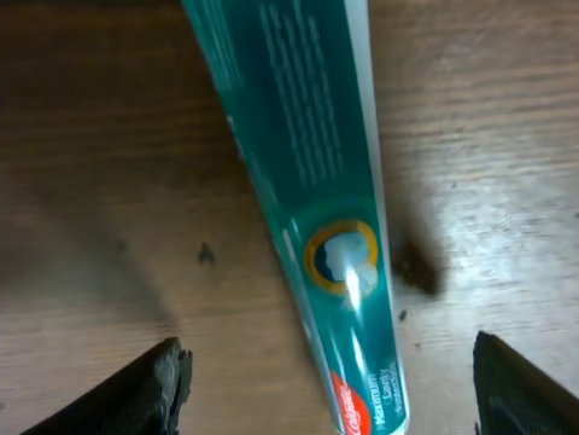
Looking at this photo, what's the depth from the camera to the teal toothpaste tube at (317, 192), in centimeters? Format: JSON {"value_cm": 7}
